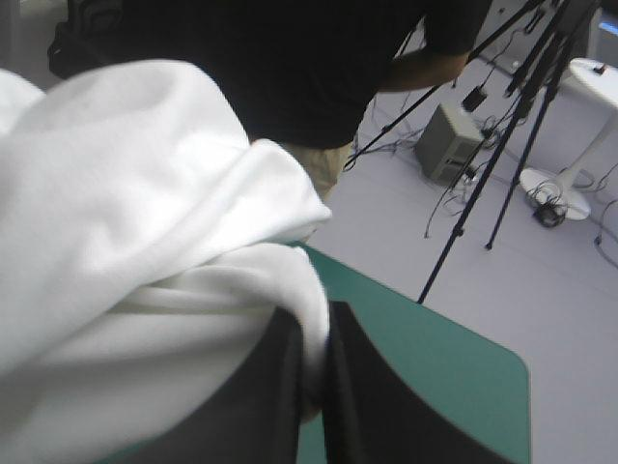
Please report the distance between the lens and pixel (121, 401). 0.12 meters
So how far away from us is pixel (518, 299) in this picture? 2.22 meters
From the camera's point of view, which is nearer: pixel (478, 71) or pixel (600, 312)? pixel (600, 312)
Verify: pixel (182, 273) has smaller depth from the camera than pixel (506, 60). yes
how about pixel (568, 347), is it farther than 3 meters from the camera no
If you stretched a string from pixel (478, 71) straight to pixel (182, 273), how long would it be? 3.69 meters
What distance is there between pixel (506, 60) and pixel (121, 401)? 2.06 meters
